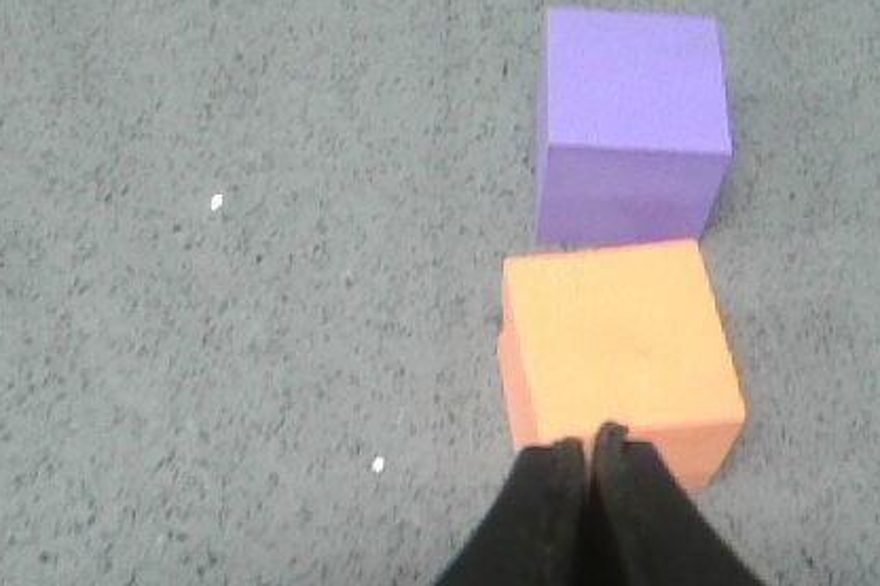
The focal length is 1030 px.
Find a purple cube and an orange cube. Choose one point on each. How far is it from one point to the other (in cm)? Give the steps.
Purple cube: at (631, 119), depth ≈ 33.9 cm
Orange cube: at (618, 352), depth ≈ 29.2 cm
Difference in the image plane ≈ 7.3 cm
Depth difference = 33.9 − 29.2 = 4.7 cm
Straight-line distance = √(difference in the image plane² + depth difference²) = √(7.3² + 4.7²) = 8.7 cm
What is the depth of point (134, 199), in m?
0.373
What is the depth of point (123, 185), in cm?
37.6
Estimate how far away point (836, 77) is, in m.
0.443
